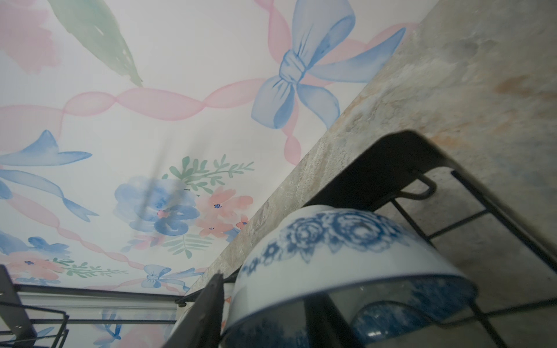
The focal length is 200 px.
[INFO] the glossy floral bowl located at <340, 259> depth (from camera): 6.6 centimetres
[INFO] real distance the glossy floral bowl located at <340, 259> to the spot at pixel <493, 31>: 19.0 centimetres
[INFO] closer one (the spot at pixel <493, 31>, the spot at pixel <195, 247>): the spot at pixel <493, 31>
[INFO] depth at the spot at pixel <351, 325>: 6.3 centimetres
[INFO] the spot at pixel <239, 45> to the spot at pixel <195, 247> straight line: 38.2 centimetres
